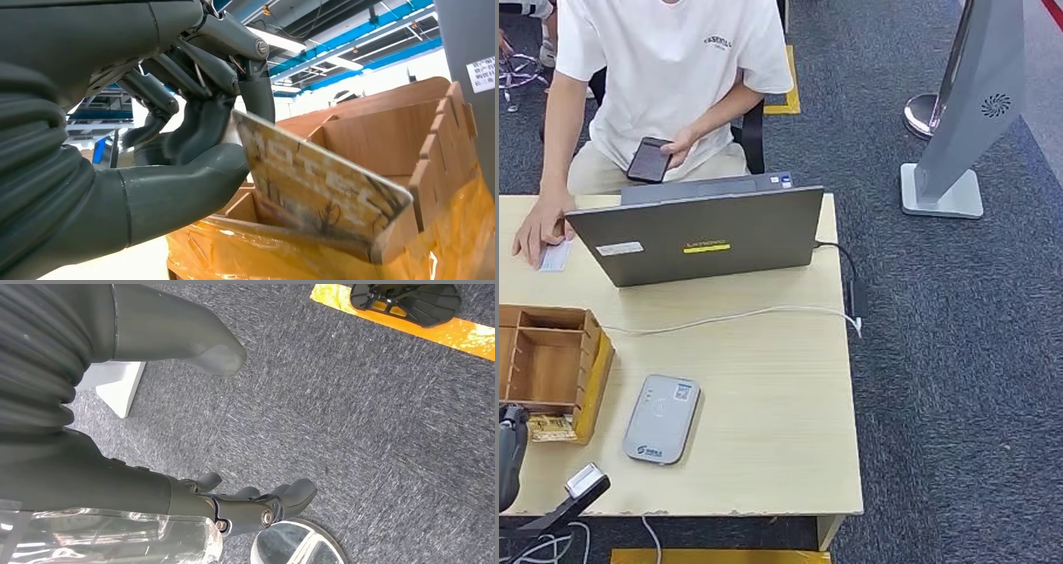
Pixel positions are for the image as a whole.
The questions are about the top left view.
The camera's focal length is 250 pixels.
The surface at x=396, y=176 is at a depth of 17.2 centimetres.
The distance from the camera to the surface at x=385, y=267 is 7.1 centimetres.
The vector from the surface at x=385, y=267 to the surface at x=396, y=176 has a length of 11.9 centimetres.
